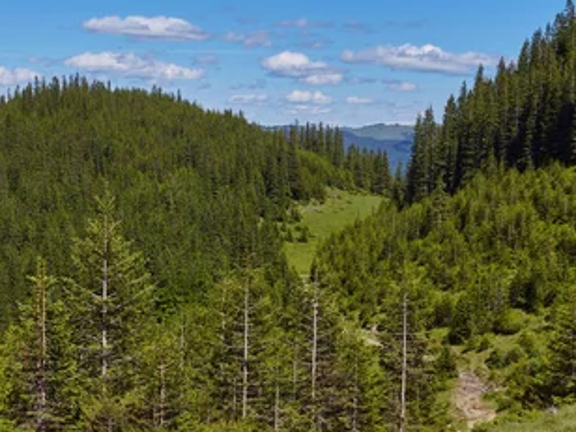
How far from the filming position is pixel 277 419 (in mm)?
50497

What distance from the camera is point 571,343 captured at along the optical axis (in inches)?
1935

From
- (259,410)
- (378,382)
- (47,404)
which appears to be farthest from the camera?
(378,382)

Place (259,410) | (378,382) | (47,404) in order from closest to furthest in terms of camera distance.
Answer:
1. (47,404)
2. (259,410)
3. (378,382)

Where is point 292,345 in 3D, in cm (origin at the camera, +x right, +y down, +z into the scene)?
(31, 1258, 6074)

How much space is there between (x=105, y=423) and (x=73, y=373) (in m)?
7.40

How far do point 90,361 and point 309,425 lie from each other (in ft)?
57.6

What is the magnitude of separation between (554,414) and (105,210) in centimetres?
3118

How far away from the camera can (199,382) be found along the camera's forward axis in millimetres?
55774

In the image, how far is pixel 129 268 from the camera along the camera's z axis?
4363cm

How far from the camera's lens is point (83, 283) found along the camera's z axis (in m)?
46.2

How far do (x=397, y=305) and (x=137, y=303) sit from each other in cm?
2400

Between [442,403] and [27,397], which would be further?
[442,403]

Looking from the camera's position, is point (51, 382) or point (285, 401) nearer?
point (51, 382)

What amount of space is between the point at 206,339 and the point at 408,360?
2122 centimetres

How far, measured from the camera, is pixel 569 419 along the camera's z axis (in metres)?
26.2

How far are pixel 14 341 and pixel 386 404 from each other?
3513cm

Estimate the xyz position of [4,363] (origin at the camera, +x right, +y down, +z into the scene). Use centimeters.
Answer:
(-2243, 1171, 4772)

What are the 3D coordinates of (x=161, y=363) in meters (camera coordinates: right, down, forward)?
(-9.78, 11.40, 47.32)

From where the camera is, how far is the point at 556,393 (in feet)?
164

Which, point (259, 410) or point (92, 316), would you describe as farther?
point (259, 410)

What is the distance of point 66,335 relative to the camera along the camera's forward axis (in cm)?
4307

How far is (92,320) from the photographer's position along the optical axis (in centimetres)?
4259
